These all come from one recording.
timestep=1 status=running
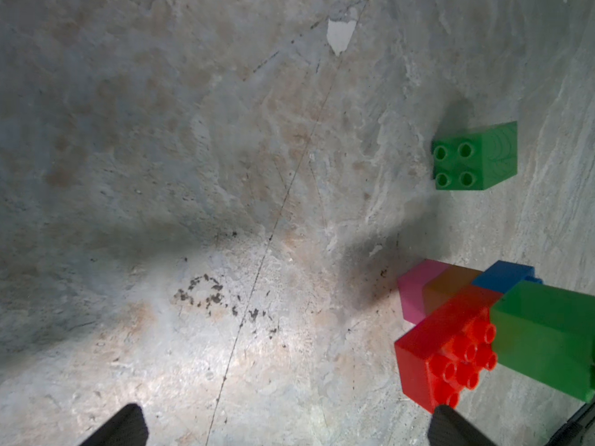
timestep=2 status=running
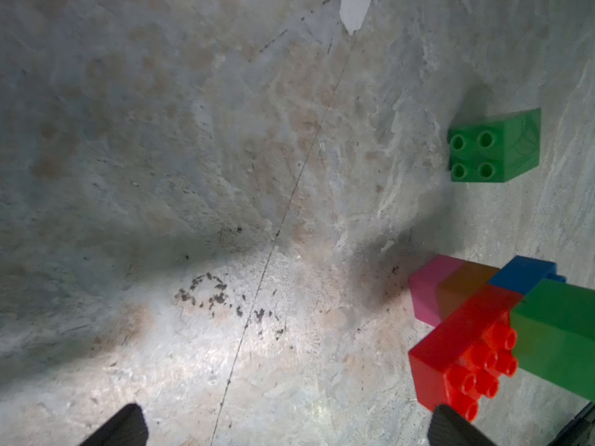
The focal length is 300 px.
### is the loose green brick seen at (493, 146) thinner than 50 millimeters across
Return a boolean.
true

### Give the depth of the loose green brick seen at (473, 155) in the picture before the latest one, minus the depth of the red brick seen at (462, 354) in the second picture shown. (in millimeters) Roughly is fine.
50 millimeters

